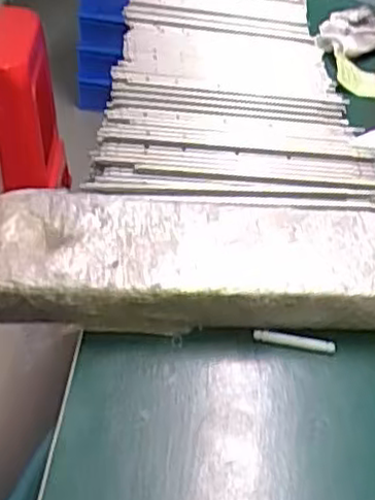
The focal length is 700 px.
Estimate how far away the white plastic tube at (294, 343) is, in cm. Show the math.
Endpoints: (252, 334), (336, 349)
Real span ≈ 6.1 cm
Apparent span = √((336 - 252)² + (349 - 334)²) = 85 px
Distance = focal length × real span / apparent span = 700 × 6.1 / 85 = 50.2 cm
